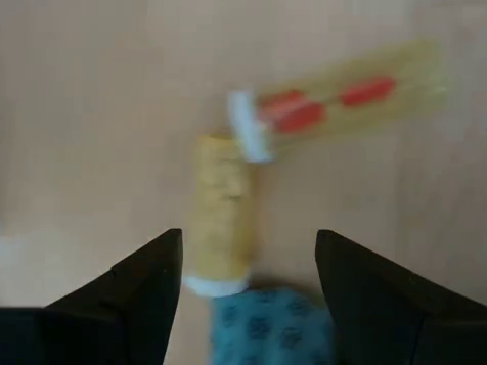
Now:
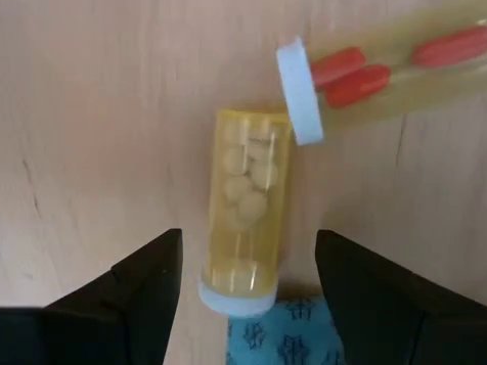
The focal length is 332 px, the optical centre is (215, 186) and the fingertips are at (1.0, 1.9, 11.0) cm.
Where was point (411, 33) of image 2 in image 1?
[336, 79]
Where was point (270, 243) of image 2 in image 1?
[239, 239]
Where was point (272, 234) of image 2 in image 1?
[240, 232]
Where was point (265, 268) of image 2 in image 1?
[235, 258]
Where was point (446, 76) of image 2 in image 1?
[365, 108]
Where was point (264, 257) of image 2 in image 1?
[234, 249]
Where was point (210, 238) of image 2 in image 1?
[194, 235]
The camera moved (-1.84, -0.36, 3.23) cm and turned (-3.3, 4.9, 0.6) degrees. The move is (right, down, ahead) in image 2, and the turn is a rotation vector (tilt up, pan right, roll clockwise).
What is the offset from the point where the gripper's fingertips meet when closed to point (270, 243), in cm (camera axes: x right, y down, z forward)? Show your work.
Same point in image 1: (239, 239)
Lens distortion: small
With the camera's turn undone = (239, 239) rotated by (3.3, -4.9, -0.6) degrees = (211, 219)
Shift in x = 211 - 270 = -59 px
Pixels from centre = 211 - 215 = -4 px
Depth = (focal length · move right - pixels from centre · move ahead) / shift = (332 · (-1.84) - (-4) · 3.23) / (-59) = (-610.88 - (-12.92)) / (-59) = -597.96 / (-59) = 10.1 cm
Right of the camera = (x - centre x) · depth / focal length = (270 - 215) · 10.1 / 332 = 1.7 cm
Down from the camera = (y - centre y) · depth / focal length = (243 - 186) · 10.1 / 332 = 1.7 cm
Offset = (right, down, depth) - fingertips = (1.7, 1.7, 10.1) - (1.0, 1.9, 11.0) = (0.7, -0.2, -0.9) cm
Between the fingers? yes
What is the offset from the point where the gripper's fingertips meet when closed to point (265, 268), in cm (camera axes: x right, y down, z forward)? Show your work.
Same point in image 1: (235, 258)
Lens distortion: small
With the camera's turn undone = (235, 258) rotated by (3.3, -4.9, -0.6) degrees = (207, 238)
Shift in x = 207 - 265 = -58 px
Pixels from centre = 207 - 215 = -8 px
Depth = (focal length · move right - pixels from centre · move ahead) / shift = (332 · (-1.84) - (-8) · 3.23) / (-58) = (-610.88 - (-25.84)) / (-58) = -585.04 / (-58) = 10.1 cm
Right of the camera = (x - centre x) · depth / focal length = (265 - 215) · 10.1 / 332 = 1.5 cm
Down from the camera = (y - centre y) · depth / focal length = (268 - 186) · 10.1 / 332 = 2.5 cm
Offset = (right, down, depth) - fingertips = (1.5, 2.5, 10.1) - (1.0, 1.9, 11.0) = (0.5, 0.6, -0.9) cm
Between the fingers? yes
